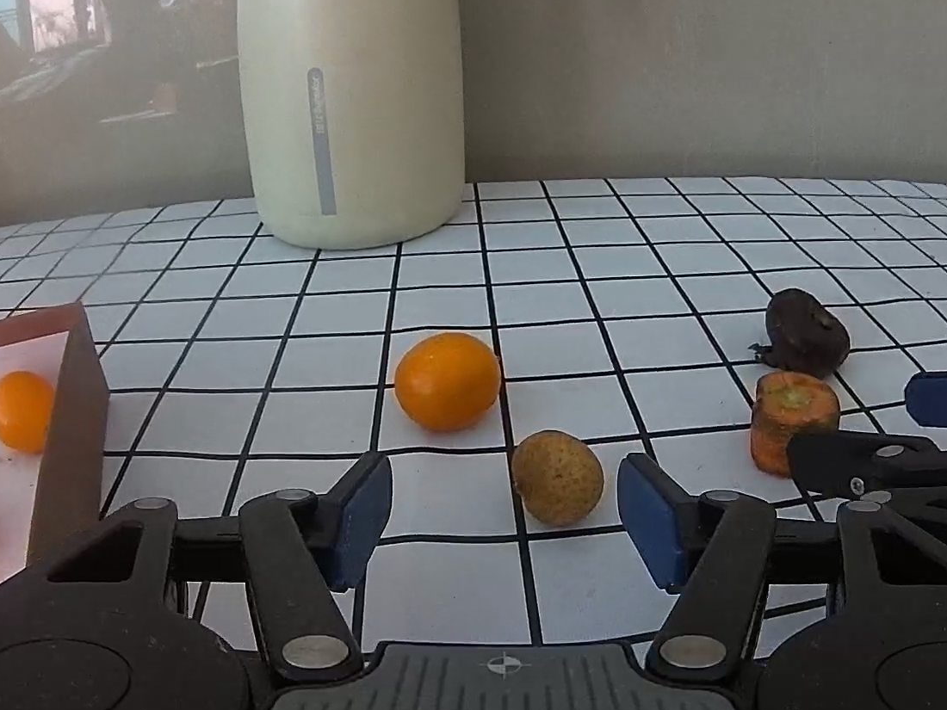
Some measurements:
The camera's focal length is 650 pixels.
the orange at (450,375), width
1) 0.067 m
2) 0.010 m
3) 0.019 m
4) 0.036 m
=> 4
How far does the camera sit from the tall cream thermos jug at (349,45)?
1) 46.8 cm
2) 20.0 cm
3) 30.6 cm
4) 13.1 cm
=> 3
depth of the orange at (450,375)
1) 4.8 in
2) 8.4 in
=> 2
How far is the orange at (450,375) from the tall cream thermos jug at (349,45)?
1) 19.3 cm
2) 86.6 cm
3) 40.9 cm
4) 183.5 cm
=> 1
